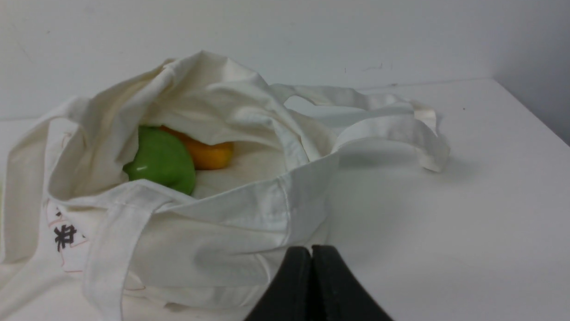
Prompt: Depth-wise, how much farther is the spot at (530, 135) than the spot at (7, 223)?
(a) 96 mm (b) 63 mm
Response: a

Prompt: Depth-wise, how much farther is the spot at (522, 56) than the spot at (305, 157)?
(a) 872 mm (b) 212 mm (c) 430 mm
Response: b

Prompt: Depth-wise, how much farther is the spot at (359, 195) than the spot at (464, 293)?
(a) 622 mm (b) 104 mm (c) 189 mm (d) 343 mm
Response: b

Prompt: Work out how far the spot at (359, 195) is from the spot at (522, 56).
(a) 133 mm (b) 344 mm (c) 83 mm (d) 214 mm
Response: b

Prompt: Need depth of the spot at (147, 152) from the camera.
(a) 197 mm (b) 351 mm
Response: b

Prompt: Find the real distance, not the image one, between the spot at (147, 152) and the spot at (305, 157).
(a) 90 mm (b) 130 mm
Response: b

